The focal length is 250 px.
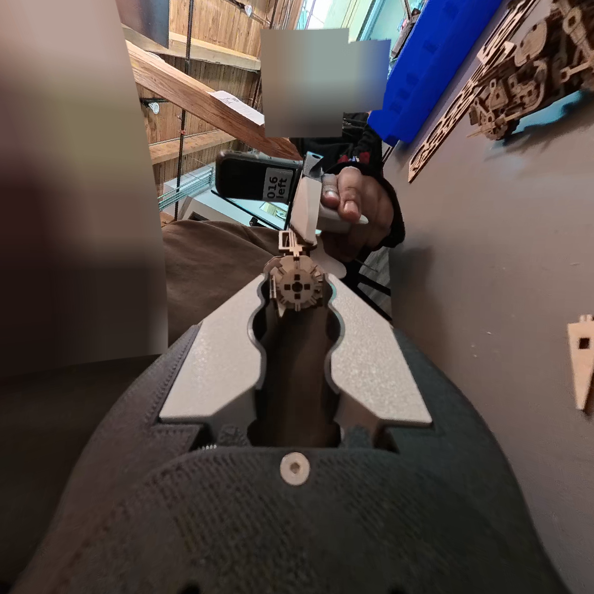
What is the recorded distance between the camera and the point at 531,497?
3.38 inches

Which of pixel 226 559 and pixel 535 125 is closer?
pixel 226 559

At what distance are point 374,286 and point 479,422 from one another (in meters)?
0.598

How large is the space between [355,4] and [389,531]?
694.6 centimetres

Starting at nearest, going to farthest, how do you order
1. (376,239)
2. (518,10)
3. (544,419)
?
(544,419)
(376,239)
(518,10)

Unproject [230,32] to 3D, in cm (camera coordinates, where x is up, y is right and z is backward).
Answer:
(424.2, -106.2, -399.0)

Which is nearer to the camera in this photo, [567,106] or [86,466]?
[86,466]

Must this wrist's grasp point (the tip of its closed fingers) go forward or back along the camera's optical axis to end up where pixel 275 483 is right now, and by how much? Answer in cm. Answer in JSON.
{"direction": "back", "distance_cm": 10.5}

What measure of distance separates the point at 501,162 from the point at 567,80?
2.31 inches

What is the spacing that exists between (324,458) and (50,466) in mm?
229

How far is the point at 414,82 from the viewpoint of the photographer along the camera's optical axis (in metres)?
0.465

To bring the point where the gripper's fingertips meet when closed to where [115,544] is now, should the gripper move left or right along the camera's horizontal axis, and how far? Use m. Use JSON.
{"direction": "left", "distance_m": 0.030}

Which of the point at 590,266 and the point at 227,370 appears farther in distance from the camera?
the point at 590,266

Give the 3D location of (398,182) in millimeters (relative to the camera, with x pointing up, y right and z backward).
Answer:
(217, 193, -472)

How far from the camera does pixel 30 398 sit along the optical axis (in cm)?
19.0

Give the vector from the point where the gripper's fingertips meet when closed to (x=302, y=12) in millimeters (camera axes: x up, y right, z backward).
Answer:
(5274, 101, -4475)

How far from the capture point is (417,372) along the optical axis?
0.075 meters

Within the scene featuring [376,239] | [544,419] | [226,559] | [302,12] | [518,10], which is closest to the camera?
[226,559]

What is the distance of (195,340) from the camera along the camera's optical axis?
0.282ft

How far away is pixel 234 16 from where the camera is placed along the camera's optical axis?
388.2cm

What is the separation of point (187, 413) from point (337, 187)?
0.185 meters

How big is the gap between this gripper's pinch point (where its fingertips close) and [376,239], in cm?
13.2

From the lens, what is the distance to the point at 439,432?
0.198 feet

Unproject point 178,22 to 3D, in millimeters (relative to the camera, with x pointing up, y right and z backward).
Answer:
(3297, -1425, -2993)

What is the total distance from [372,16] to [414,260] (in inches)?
259.27

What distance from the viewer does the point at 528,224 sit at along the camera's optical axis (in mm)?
142

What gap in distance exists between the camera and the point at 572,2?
0.407ft
